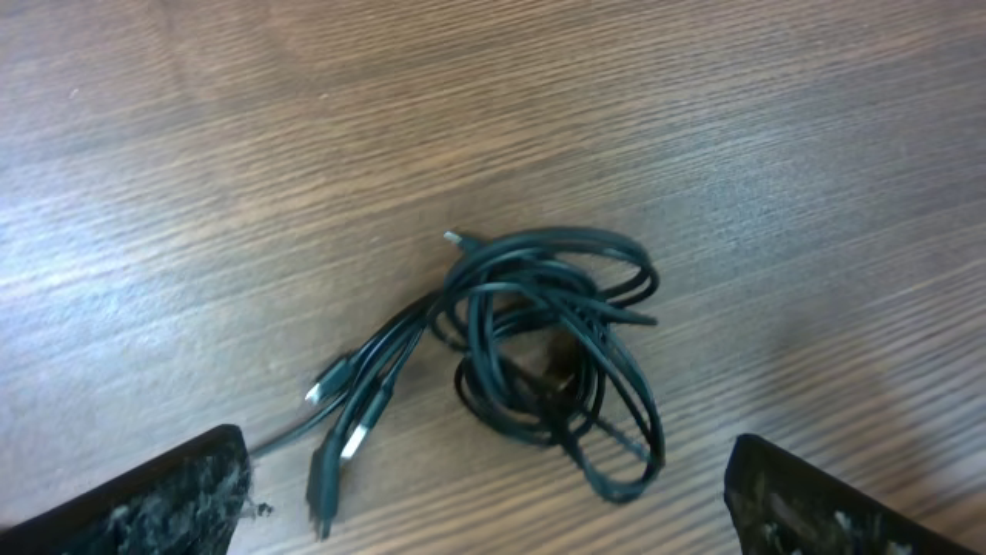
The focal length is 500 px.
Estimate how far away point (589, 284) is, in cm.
21.3
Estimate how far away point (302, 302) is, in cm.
20.3
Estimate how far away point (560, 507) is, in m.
0.229
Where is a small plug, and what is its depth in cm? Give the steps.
Pixel: (330, 383)
Opposite edges: (311, 401), (350, 362)
Apparent size = √((350 - 311)² + (401 - 362)²) = 55 px
True size ≈ 2.3 cm
Distance = focal length × true size / apparent size = 500 × 2.3 / 55 = 20.9 cm
